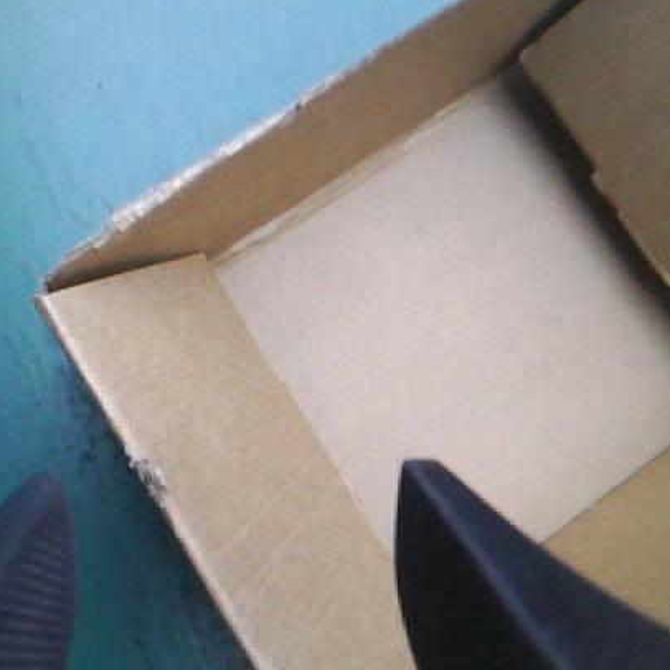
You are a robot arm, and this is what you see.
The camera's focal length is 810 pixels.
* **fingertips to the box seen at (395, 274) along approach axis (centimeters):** 25.1
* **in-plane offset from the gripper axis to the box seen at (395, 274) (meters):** 0.077 right, 0.043 down
